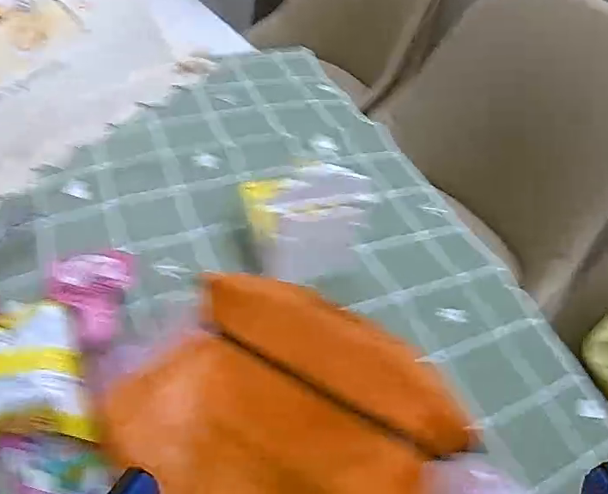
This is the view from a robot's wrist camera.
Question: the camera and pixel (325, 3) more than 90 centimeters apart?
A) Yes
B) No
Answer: A) Yes

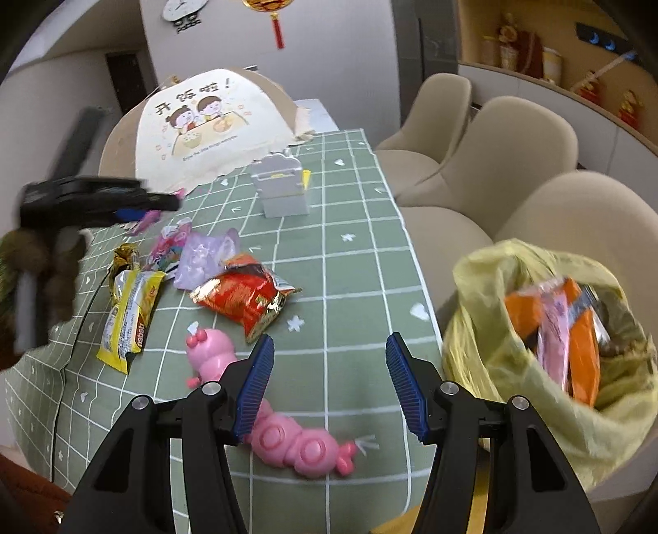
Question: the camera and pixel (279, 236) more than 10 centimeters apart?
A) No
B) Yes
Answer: B) Yes

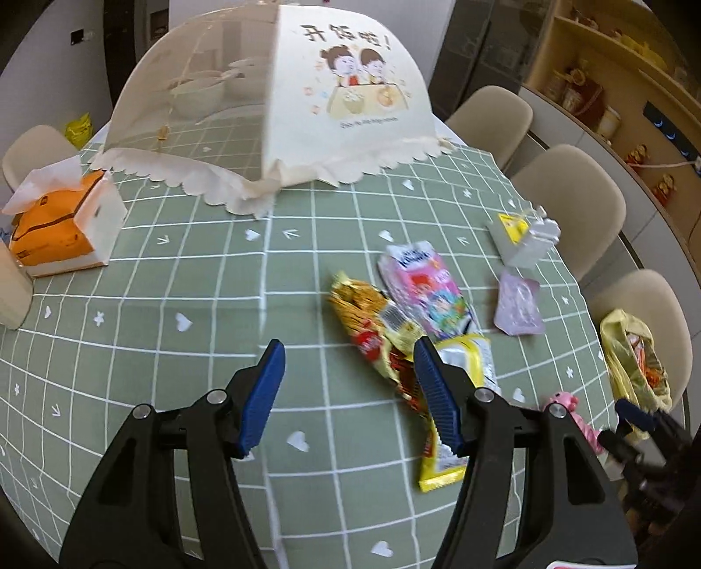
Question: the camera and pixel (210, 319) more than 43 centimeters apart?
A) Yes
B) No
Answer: B) No

